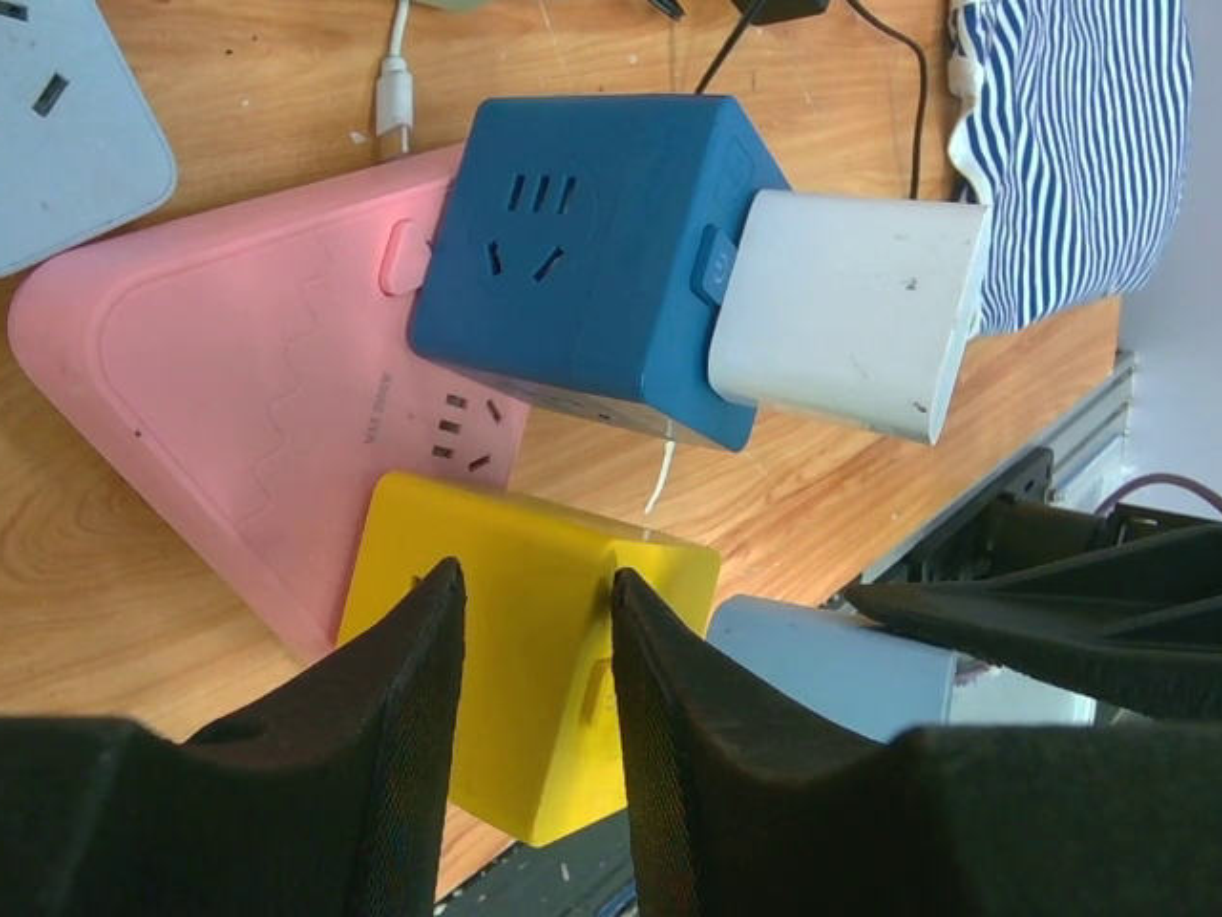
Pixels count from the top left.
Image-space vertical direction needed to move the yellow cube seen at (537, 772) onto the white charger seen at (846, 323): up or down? up
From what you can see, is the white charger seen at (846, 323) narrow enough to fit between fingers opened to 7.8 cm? yes
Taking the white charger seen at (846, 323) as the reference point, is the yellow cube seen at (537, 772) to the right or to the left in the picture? left
